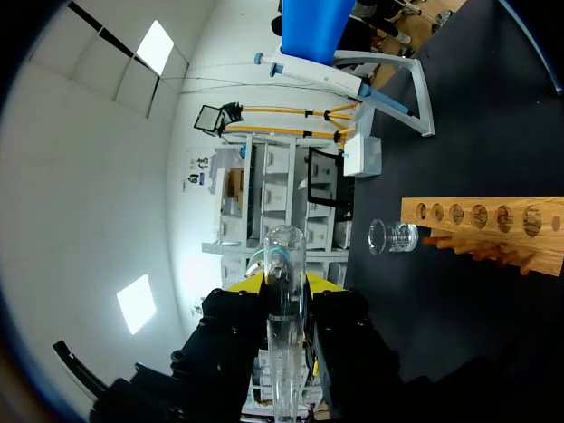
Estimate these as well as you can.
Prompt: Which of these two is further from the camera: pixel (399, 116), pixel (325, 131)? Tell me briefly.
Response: It would be pixel (325, 131).

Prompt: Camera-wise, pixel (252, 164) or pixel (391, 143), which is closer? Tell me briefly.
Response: Should be pixel (391, 143).

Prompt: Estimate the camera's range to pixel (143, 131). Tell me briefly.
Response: Approximately 1.62 m.

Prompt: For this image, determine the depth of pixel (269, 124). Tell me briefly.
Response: Pixel (269, 124) sits about 2.16 m away.

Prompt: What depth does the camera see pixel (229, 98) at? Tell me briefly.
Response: 2.14 m, roughly.

